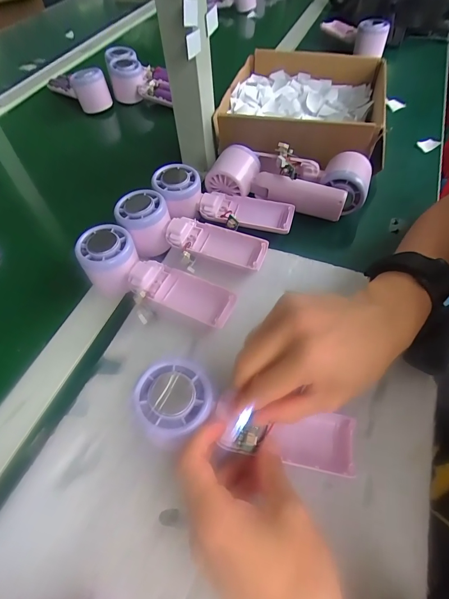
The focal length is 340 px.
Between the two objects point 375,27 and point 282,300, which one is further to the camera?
point 375,27

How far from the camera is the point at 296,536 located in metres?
0.18

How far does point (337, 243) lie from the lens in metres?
0.40

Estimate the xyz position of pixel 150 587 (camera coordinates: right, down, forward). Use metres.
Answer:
(-0.048, 0.186, 0.220)

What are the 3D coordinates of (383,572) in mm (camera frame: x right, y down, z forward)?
(100, 172, 215)

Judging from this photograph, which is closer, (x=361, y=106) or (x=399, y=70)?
(x=361, y=106)

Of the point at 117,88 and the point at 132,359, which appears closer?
the point at 132,359

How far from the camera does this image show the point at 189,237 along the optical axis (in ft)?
1.22

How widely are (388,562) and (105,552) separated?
18.7 cm

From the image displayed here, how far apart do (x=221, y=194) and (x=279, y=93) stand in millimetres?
227

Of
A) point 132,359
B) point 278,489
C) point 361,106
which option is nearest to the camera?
point 278,489

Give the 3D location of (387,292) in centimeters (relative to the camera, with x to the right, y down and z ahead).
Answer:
(12.2, -0.5, 25.5)

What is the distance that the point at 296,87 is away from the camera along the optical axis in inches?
20.64

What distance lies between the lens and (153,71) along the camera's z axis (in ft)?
2.01

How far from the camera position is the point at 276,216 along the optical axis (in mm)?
410

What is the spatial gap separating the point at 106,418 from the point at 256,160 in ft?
1.08

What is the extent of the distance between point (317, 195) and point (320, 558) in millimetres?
333

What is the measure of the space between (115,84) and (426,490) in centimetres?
70.1

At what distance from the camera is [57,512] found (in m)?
0.24

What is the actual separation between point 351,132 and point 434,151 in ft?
0.56

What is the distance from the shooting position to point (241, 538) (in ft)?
0.59

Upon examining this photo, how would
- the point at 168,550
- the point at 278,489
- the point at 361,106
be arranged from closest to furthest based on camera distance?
the point at 278,489 < the point at 168,550 < the point at 361,106

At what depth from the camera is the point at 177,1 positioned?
32.5 cm
